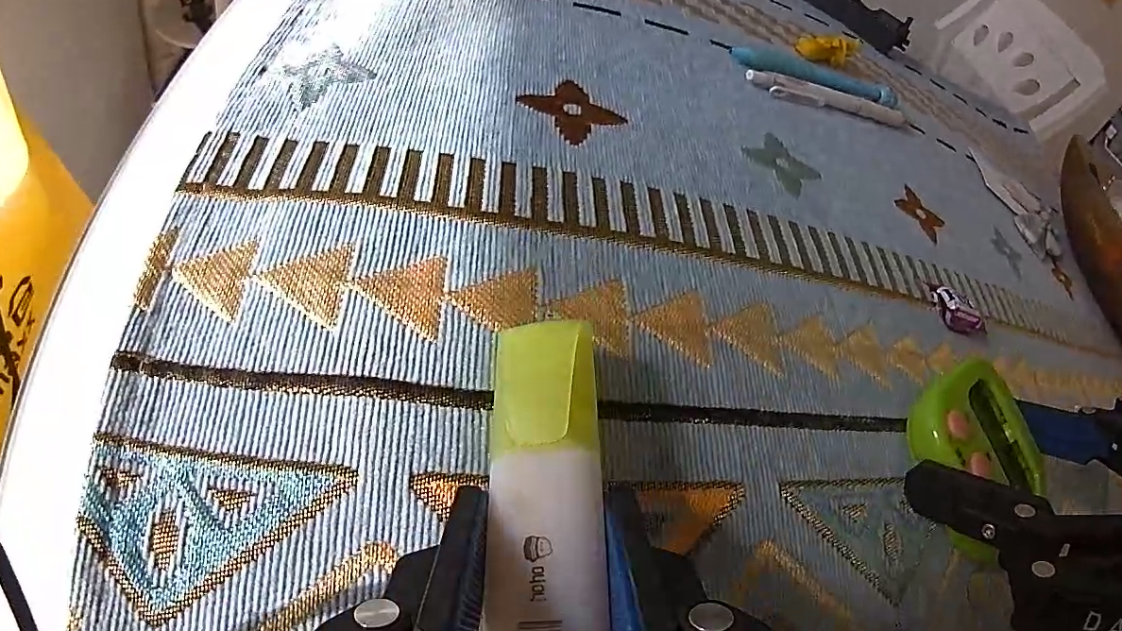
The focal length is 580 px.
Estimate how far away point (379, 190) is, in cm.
16.7
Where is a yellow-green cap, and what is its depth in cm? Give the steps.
Location: (544, 363)
Edge pixels: (495, 390), (595, 386)
Size in pixels = sqrt((595 - 495)**2 + (390 - 386)**2) = 100 px
True size ~ 2.3 cm
Distance from the camera = focal length * true size / size in pixels = 580 * 2.3 / 100 = 13.3 cm
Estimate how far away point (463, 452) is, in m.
0.136
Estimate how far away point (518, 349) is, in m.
0.138
